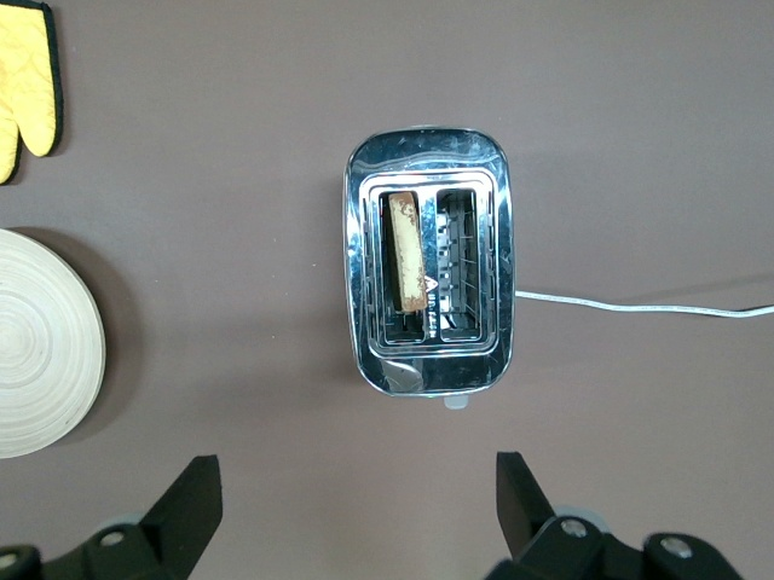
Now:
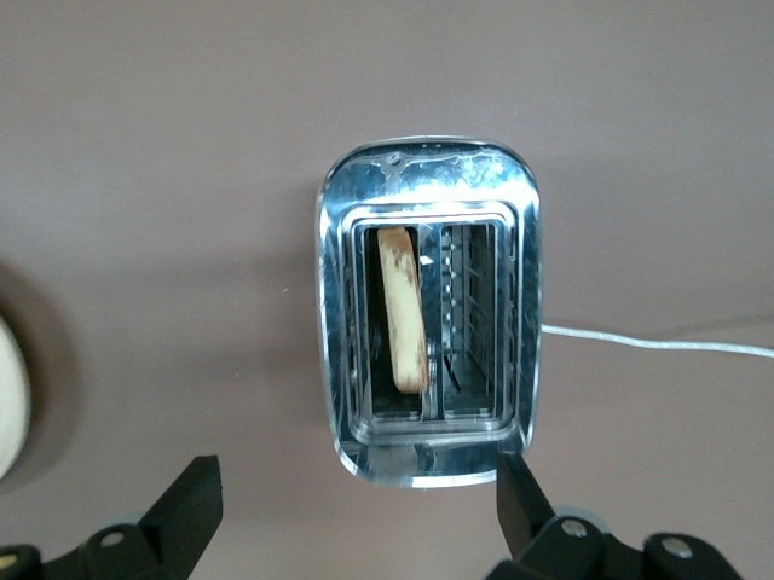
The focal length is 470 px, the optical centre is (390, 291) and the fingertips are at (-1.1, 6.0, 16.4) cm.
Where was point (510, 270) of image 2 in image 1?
[489, 223]
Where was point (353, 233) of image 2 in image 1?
[371, 197]
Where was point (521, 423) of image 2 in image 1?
[503, 343]
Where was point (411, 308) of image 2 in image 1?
[413, 242]
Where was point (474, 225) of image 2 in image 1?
[464, 197]
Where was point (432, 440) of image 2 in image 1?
[432, 355]
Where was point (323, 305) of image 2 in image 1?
[349, 250]
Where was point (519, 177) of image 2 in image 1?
[492, 152]
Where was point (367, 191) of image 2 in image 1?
[380, 165]
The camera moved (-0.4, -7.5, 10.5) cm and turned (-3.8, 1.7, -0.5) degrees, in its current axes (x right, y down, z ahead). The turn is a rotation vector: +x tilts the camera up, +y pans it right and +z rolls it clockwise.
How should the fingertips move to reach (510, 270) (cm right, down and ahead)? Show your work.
Match in image 1: (489, 223)
Lens distortion: small
With the camera's turn undone = (489, 223) rotated by (3.8, -1.7, 0.5) degrees = (476, 192)
Disparity in y = 192 - 270 = -78 px
Pixels from centre = 192 - 291 = -99 px
Depth = (focal length * move down - pixels from centre * move ahead) / disparity = (470 * (-7.5) - (-99) * 10.5) / (-78) = (-3525 - (-1039.5)) / (-78) = -2485.5 / (-78) = 31.9 cm
Right of the camera = (x - centre x) * depth / focal length = (510 - 390) * 31.9 / 470 = 8.1 cm
Down from the camera = (y - centre y) * depth / focal length = (270 - 291) * 31.9 / 470 = -1.4 cm
Offset = (right, down, depth) - fingertips = (8.1, -1.4, 31.9) - (-1.1, 6.0, 16.4) = (9.2, -7.4, 15.5) cm
Would the fingertips close on that exact spot? no
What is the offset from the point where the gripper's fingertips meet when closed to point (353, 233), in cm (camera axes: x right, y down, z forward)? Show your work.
Match in image 1: (371, 197)
Lens distortion: small
With the camera's turn undone = (371, 197) rotated by (3.8, -1.7, 0.5) degrees = (358, 164)
Disparity in y = 164 - 233 = -69 px
Pixels from centre = 164 - 291 = -127 px
Depth = (focal length * move down - pixels from centre * move ahead) / disparity = (470 * (-7.5) - (-127) * 10.5) / (-69) = (-3525 - (-1333.5)) / (-69) = -2191.5 / (-69) = 31.8 cm
Right of the camera = (x - centre x) * depth / focal length = (353 - 390) * 31.8 / 470 = -2.5 cm
Down from the camera = (y - centre y) * depth / focal length = (233 - 291) * 31.8 / 470 = -3.9 cm
Offset = (right, down, depth) - fingertips = (-2.5, -3.9, 31.8) - (-1.1, 6.0, 16.4) = (-1.4, -9.9, 15.4) cm
Would the fingertips close on that exact spot? no
